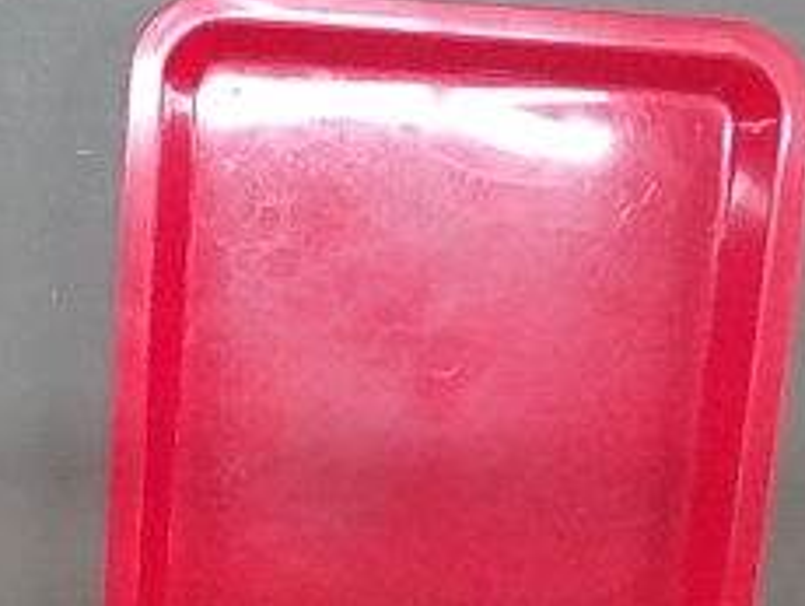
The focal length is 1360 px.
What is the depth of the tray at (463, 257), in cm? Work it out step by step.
Physical size ~ 25.9 cm
Edges: (117, 394), (770, 436)
Apparent size = sqrt((770 - 117)**2 + (436 - 394)**2) = 654 px
Depth = focal length * physical size / apparent size = 1360 * 25.9 / 654 = 53.9 cm
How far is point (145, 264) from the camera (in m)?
0.528
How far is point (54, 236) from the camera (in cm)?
55.7
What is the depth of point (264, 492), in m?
0.571
